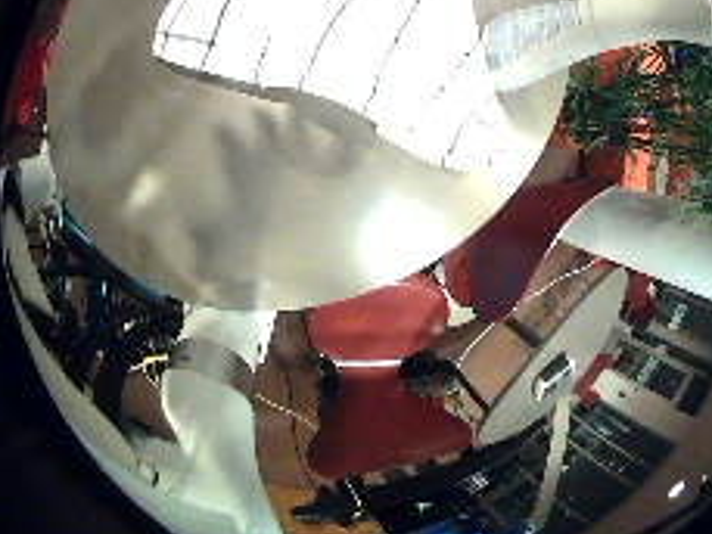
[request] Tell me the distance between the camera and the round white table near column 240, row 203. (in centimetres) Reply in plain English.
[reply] Estimated at 23.0 cm.
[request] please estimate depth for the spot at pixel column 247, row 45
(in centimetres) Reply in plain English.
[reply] 13.4 cm, roughly.
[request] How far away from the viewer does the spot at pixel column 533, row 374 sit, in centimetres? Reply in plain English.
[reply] It's 63.1 cm away.
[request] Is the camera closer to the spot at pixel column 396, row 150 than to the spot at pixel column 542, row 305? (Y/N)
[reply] Y
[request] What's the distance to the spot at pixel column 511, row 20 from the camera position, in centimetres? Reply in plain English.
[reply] Its depth is about 11.7 cm.
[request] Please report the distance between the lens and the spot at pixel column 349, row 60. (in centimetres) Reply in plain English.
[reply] About 14.0 cm from the camera.
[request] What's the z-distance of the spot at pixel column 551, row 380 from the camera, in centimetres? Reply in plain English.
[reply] About 64.2 cm from the camera.
